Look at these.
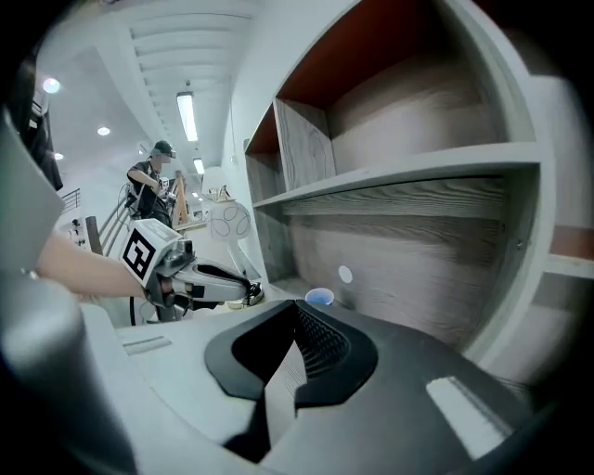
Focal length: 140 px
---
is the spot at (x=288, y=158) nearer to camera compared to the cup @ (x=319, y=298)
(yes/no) yes
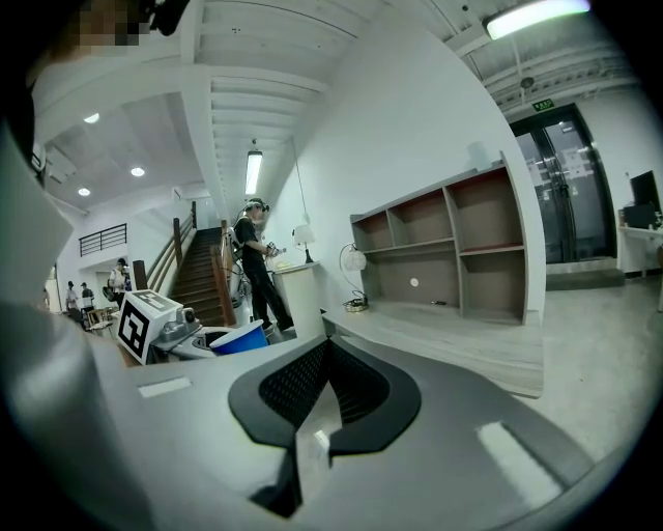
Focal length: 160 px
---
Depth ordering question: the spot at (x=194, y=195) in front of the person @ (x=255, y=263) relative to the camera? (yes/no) no
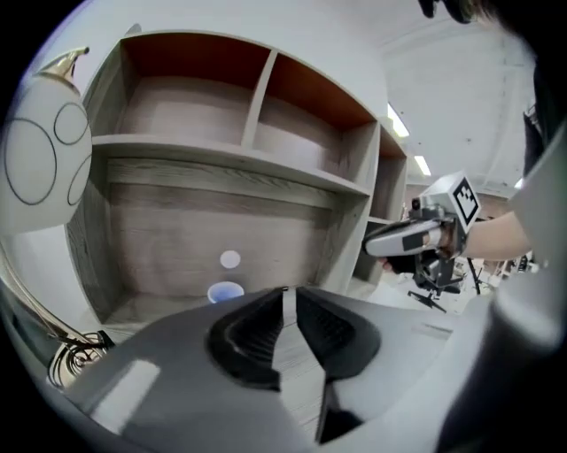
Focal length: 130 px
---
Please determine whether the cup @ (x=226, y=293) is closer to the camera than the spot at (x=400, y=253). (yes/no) no
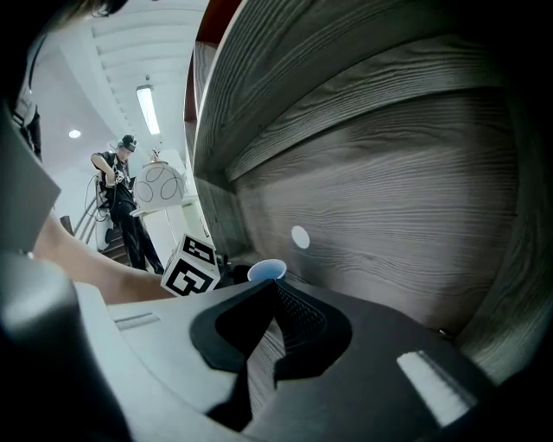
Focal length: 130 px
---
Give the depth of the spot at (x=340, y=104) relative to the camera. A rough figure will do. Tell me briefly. About 4 inches.
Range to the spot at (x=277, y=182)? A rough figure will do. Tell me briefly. The depth is 10 inches.
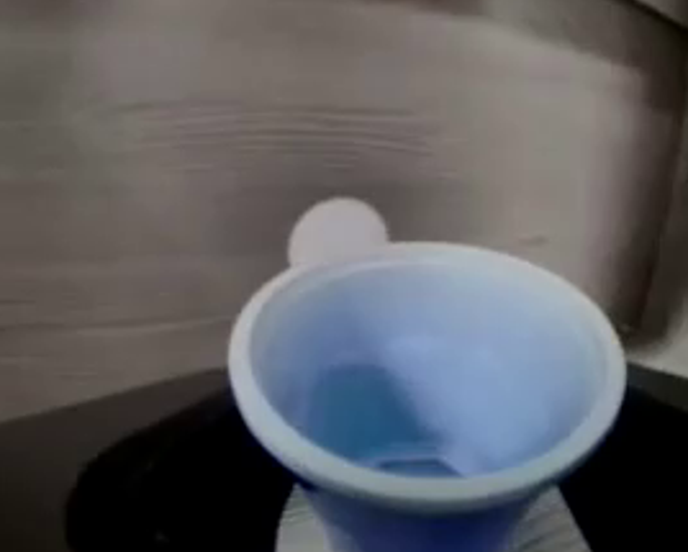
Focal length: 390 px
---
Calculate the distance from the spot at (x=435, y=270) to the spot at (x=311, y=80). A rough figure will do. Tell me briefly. Roughly 4 inches in a straight line.
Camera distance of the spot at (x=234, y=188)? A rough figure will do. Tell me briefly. Roughly 6 inches.
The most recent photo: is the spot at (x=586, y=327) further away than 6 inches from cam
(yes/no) no
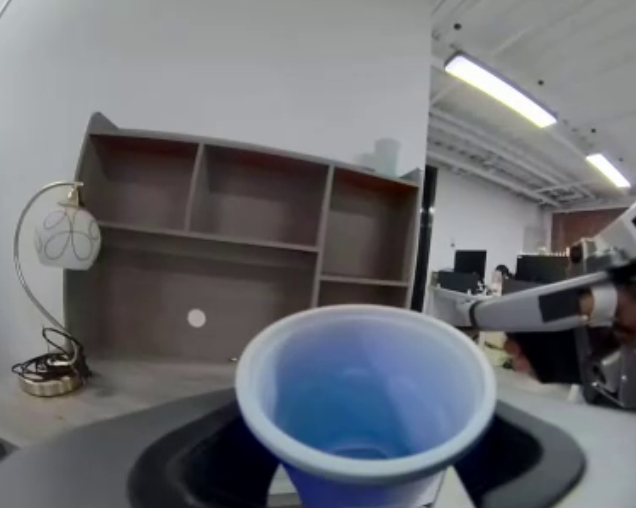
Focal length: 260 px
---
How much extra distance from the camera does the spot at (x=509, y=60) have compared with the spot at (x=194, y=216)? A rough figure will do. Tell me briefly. by 36 inches
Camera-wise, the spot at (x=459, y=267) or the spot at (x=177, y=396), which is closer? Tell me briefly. Pretty sure it's the spot at (x=177, y=396).
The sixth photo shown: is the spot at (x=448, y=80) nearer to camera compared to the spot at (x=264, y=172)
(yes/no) no
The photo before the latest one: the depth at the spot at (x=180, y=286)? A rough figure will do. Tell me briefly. Looks like 7 inches.
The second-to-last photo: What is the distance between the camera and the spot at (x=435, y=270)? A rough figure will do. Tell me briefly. Roughly 4 inches.
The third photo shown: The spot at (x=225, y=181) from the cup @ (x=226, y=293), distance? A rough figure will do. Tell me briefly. Close to 10 inches.
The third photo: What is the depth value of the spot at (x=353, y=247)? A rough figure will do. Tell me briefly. I'd say 13 inches.
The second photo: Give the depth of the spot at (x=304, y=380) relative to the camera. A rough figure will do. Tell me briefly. Maybe 3 inches.
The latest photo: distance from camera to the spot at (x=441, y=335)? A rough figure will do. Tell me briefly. The spot at (x=441, y=335) sits about 4 inches away.
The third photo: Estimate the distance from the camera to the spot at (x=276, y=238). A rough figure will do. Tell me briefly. 14 inches, roughly.
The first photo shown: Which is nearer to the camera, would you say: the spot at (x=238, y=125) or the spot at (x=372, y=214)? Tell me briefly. The spot at (x=372, y=214) is closer to the camera.
